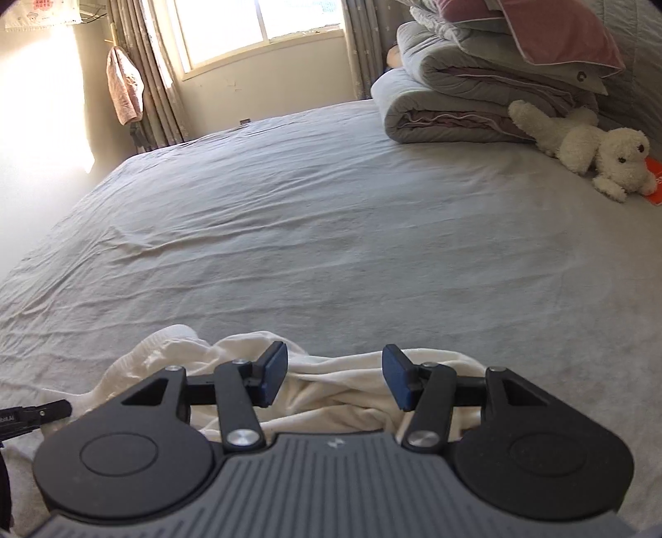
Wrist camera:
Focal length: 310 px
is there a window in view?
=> Yes, there's a bright window at the back of the room.
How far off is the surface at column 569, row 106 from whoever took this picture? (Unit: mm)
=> approximately 505mm
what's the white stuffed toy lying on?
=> A bed with a grey sheet
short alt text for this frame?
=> Gripper facing a crumpled white cloth
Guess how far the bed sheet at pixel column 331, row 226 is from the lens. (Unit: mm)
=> approximately 418mm
